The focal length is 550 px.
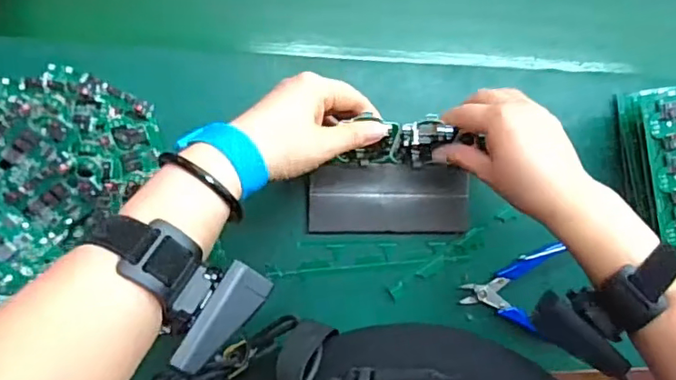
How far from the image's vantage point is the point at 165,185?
13.12 inches

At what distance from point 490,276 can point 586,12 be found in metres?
0.286

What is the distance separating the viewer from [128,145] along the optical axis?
496 millimetres

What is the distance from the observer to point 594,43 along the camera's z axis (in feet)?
1.764

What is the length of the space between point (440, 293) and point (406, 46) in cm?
23.8

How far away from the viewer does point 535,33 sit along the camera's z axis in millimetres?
534

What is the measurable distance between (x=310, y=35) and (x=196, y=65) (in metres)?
0.106

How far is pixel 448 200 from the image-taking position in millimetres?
518

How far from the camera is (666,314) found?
0.316 m

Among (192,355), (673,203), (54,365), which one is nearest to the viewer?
(54,365)

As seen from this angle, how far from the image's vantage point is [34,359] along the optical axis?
279 mm

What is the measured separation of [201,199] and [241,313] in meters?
0.072

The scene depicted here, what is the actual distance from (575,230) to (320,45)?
290mm

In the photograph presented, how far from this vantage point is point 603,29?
1.764 feet

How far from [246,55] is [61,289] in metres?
0.287

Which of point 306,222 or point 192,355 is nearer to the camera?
point 192,355

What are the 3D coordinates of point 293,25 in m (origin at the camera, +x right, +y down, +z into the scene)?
(-0.039, -0.154, 0.524)

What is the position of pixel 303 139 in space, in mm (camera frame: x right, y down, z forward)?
(-21, -33, 372)

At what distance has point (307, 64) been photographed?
0.511 metres

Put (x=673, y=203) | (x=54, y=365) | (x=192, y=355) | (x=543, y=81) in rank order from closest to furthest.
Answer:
(x=54, y=365)
(x=192, y=355)
(x=673, y=203)
(x=543, y=81)

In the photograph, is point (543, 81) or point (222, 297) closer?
point (222, 297)

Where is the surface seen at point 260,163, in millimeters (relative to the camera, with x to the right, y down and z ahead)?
(-47, -17, 358)

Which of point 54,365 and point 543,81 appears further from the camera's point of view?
point 543,81
